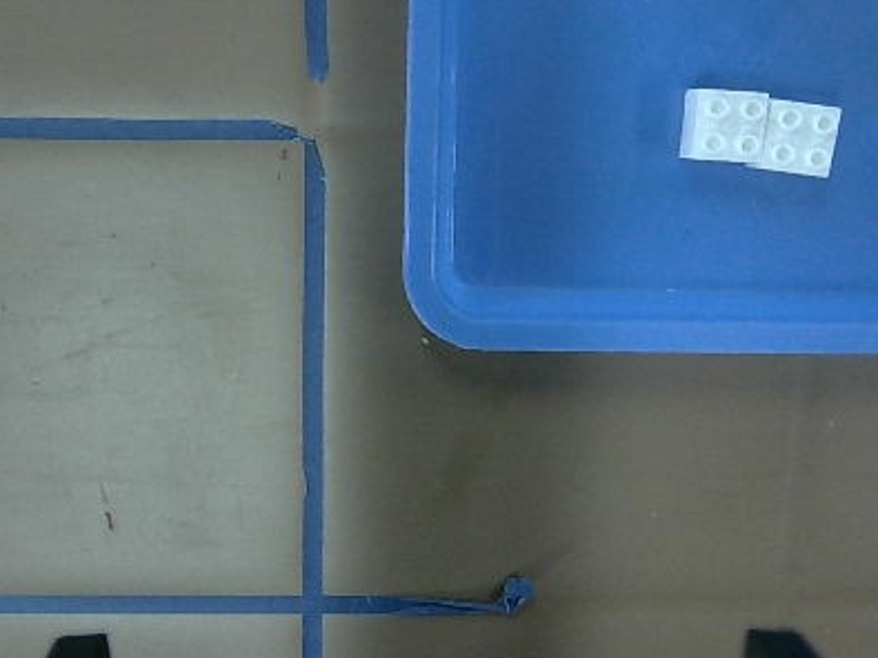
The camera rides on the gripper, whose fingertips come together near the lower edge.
For the block at (x=725, y=123), give the up-or-down offset from the gripper's boresight in the wrist image.
[A] 9.2 cm up
[B] 9.2 cm down
=> A
Along the approach direction, how far is the block at (x=725, y=123) past the fingertips?
[A] 134.6 cm
[B] 65.5 cm
[C] 31.9 cm
[D] 15.5 cm
=> C
Does the end effector need a leftward or rightward shift to align with the block at (x=725, y=123)?
[A] right
[B] left
=> A
